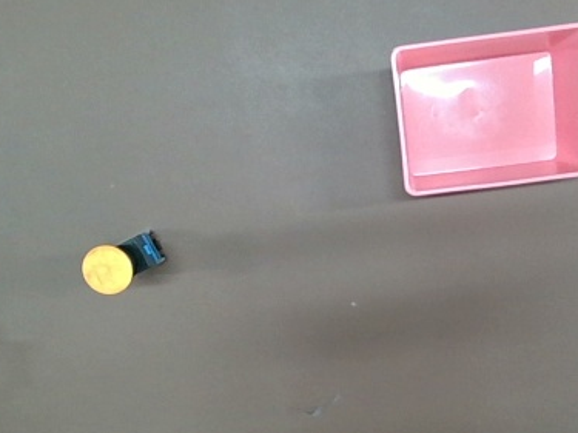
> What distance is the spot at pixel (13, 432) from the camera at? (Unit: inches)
The spot at pixel (13, 432) sits about 23.3in away.
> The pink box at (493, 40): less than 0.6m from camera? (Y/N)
Y
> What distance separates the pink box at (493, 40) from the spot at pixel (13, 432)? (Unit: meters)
The distance is about 0.560m.
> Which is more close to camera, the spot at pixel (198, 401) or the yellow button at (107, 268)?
The yellow button at (107, 268) is closer to the camera.
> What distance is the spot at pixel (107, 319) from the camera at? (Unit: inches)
Close to 22.2in.
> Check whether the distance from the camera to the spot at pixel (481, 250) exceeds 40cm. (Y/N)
Y
